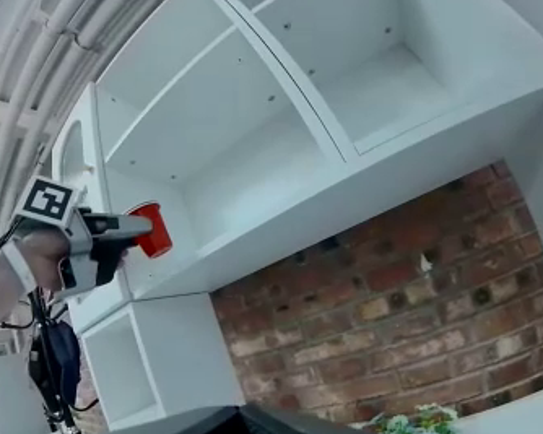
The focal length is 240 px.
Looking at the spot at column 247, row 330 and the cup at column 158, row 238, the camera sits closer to the cup at column 158, row 238.
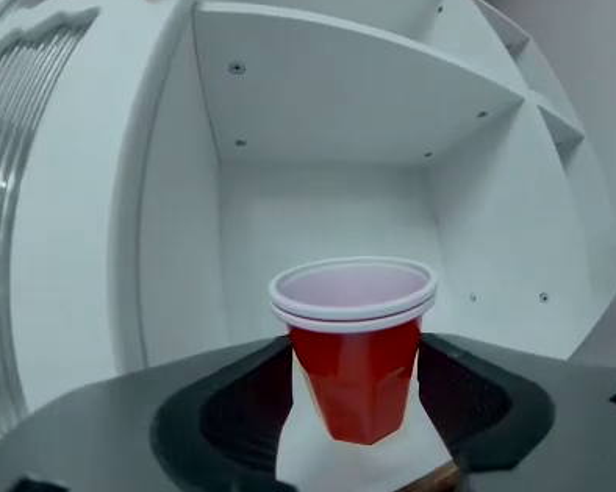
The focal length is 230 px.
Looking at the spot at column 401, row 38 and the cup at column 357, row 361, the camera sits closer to the cup at column 357, row 361.
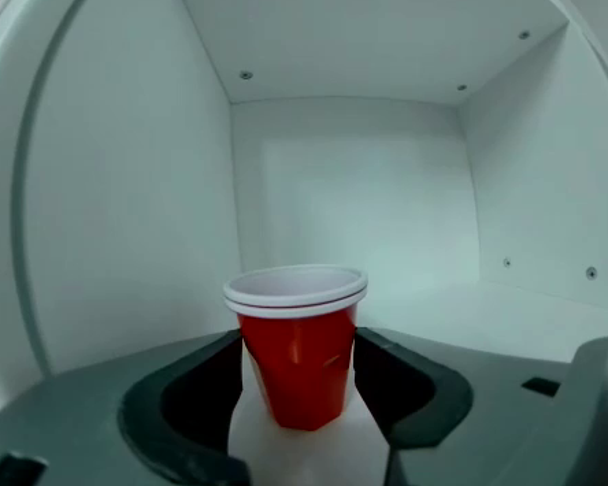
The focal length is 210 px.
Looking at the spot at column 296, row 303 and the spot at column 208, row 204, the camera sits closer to the spot at column 296, row 303.
